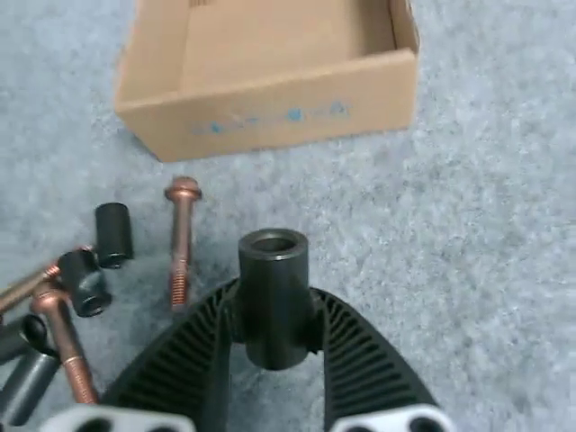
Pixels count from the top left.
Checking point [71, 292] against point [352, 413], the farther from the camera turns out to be point [71, 292].
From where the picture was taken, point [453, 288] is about 18.0 cm away.
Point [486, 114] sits 21.5 cm from the camera.
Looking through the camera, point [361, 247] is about 19.7 cm away.
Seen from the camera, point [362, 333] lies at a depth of 10.2 cm.
